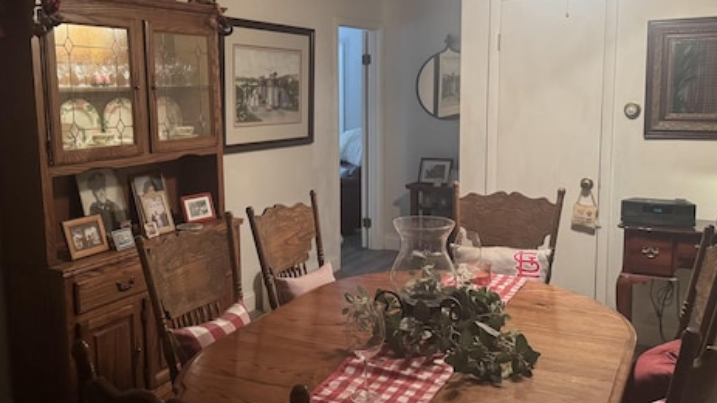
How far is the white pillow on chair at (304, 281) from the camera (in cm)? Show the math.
Edge pixels: (276, 292), (334, 275)
Physical size ≈ 21.8 cm
Size in pixels = √((334 - 276)² + (292 - 275)²) = 60 px
Focal length ≈ 680 px
Depth = focal length · physical size / size in pixels = 680 · 21.8 / 60 = 247.1 cm
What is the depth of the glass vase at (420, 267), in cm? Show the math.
Edge pixels: (422, 215), (421, 318)
Physical size ≈ 30.7 cm
Size in pixels = √((422 - 421)² + (318 - 215)²) = 103 px
Depth = focal length · physical size / size in pixels = 680 · 30.7 / 103 = 202.7 cm
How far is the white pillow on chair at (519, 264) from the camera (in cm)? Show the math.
Edge pixels: (482, 259), (550, 259)
Physical size ≈ 27.1 cm
Size in pixels = 550 - 482 = 68 px
Depth = focal length · physical size / size in pixels = 680 · 27.1 / 68 = 271.0 cm
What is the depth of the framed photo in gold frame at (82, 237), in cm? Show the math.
Edge pixels: (65, 241), (106, 231)
Physical size ≈ 18.0 cm
Size in pixels = √((106 - 65)² + (241 - 231)²) = 42 px
Depth = focal length · physical size / size in pixels = 680 · 18.0 / 42 = 291.4 cm
